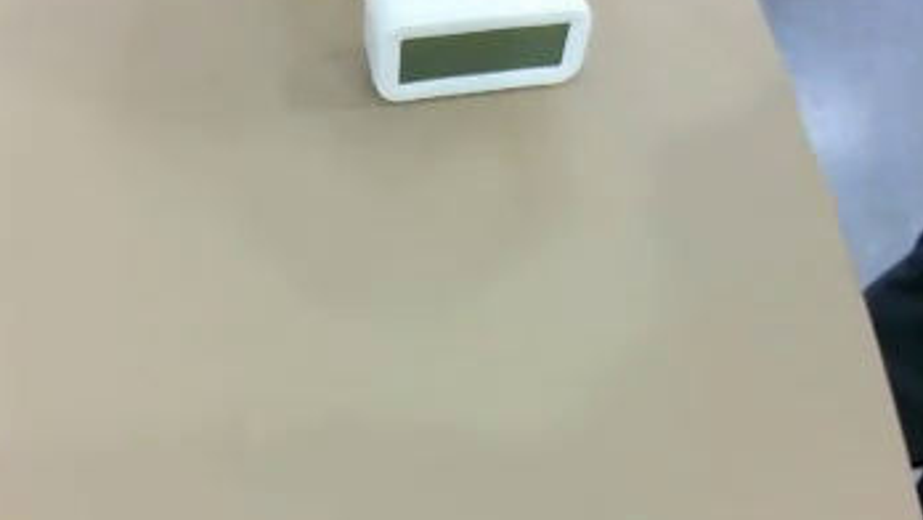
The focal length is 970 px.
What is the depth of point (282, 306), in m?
0.54
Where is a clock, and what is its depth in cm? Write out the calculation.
Location: (481, 27)
Edge pixels: (368, 40), (589, 15)
Span in pixels = √((589 − 368)² + (40 − 15)²) = 222 px
Actual span ≈ 13.9 cm
Distance = focal length × actual span / span in pixels = 970 × 13.9 / 222 = 60.7 cm
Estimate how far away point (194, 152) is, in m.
0.58
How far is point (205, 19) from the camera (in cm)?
64.1
